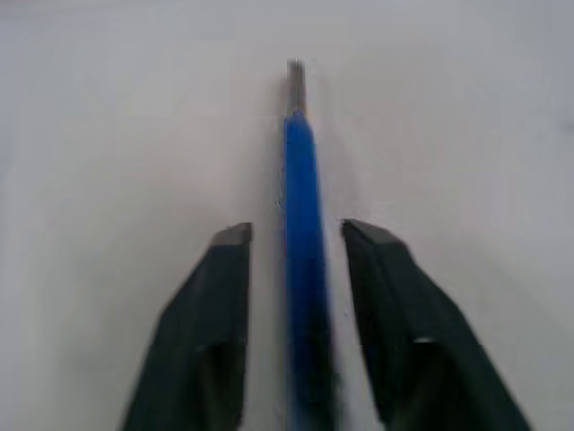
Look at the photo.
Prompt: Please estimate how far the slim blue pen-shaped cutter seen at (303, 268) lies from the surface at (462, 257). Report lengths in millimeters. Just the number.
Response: 53

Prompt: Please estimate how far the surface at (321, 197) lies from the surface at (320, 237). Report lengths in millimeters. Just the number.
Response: 29

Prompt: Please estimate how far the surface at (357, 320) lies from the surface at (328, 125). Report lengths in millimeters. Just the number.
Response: 95

